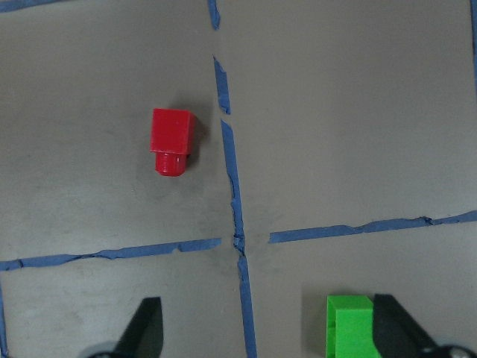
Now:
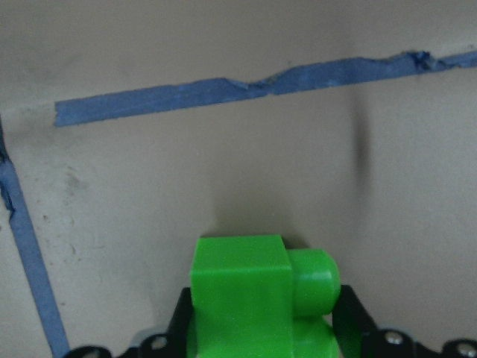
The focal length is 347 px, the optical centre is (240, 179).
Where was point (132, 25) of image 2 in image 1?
[307, 203]
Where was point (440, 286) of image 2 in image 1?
[443, 324]
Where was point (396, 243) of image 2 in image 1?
[421, 302]
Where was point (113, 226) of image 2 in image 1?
[288, 289]
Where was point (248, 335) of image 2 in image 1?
[361, 340]
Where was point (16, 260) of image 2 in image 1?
[239, 305]
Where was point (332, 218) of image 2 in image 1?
[390, 288]
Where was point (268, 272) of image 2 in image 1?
[370, 311]
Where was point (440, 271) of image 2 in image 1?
[443, 316]
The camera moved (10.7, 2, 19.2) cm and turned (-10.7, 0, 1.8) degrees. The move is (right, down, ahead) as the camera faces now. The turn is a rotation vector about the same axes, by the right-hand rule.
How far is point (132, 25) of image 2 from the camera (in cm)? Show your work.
In image 1: (307, 203)
Lens distortion: small
Corrected for the turn = (307, 203) rotated by (10.7, 0, -1.8) degrees = (307, 136)
Shift in x = 307 - 132 = 175 px
Pixels from centre = 307 - 240 = 67 px
Depth = (focal length × move right - pixels from centre × move ahead) / shift = (347 × 10.7 - 67 × 19.2) / 175 = (3712.9 - 1286.4) / 175 = 2426.5 / 175 = 13.9 cm
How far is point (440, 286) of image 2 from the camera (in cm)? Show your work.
In image 1: (443, 324)
Lens distortion: small
Corrected for the turn = (443, 324) rotated by (10.7, 0, -1.8) degrees = (435, 247)
Shift in y = 247 - 286 = -39 px
Pixels from centre = 247 - 179 = 68 px
Depth = (focal length × move down - pixels from centre × move ahead) / shift = (347 × 2 - 68 × 19.2) / (-39) = (694 - 1305.6) / (-39) = -611.6 / (-39) = 15.7 cm
